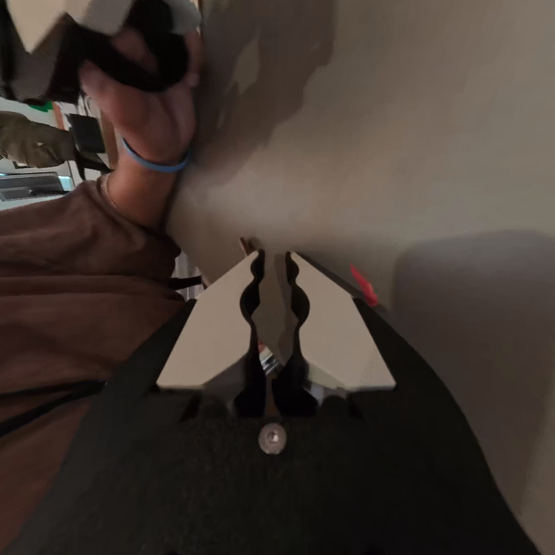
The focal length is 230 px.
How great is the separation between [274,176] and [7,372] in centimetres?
29.3

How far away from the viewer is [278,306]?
18.0 cm

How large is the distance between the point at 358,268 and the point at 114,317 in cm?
28.1

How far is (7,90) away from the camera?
12.3 cm

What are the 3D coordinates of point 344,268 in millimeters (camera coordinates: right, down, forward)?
(36, -5, 126)

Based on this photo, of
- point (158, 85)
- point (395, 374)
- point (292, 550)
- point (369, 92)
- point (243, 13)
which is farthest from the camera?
point (243, 13)

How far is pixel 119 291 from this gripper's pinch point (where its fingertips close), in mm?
259

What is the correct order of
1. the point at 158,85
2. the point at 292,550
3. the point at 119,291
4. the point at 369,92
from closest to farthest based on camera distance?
the point at 292,550, the point at 369,92, the point at 158,85, the point at 119,291

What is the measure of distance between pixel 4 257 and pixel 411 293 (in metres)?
0.404

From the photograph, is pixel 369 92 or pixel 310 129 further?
pixel 310 129

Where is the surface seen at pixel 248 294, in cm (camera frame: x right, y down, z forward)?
(-1.2, 0.7, 10.0)

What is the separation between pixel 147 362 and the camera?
0.070 m

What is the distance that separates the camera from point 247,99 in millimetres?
162

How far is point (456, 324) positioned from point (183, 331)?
102mm

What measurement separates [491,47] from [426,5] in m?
0.029

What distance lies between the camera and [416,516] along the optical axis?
0.130ft

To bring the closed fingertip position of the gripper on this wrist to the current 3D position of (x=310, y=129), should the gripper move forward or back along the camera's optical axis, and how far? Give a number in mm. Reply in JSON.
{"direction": "back", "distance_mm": 27}

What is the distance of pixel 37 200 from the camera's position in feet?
6.109

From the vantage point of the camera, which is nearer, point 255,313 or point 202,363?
point 202,363

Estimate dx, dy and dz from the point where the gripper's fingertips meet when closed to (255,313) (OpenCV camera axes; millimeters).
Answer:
(-19, 48, 59)

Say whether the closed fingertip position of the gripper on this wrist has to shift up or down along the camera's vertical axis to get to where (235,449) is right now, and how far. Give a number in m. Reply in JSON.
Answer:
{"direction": "down", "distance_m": 0.051}

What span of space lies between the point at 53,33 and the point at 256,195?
116mm

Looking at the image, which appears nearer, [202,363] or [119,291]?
[202,363]

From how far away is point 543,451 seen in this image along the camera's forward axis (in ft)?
0.253

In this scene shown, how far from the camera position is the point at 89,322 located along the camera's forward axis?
0.257 metres

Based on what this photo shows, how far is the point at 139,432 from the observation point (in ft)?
0.177

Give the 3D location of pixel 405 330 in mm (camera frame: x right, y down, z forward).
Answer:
(58, 24, 106)
